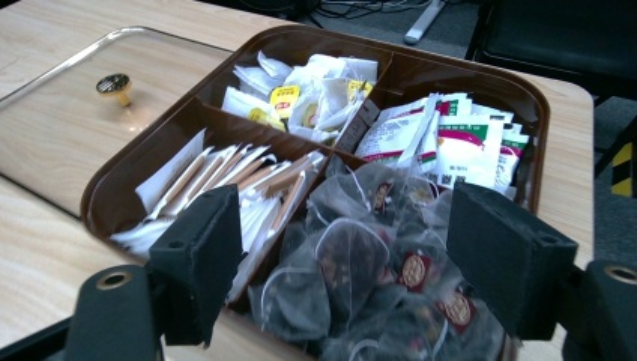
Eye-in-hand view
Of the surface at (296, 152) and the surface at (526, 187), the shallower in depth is the surface at (526, 187).
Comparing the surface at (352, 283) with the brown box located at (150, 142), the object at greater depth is the brown box located at (150, 142).
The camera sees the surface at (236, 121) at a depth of 10.1 in.
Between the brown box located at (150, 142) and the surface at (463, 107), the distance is 9.4 in.
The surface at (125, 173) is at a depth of 8.8 in.
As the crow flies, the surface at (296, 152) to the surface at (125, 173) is 4.7 in.
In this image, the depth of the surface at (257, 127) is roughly 9.8 in.
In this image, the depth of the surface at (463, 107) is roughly 10.2 in.
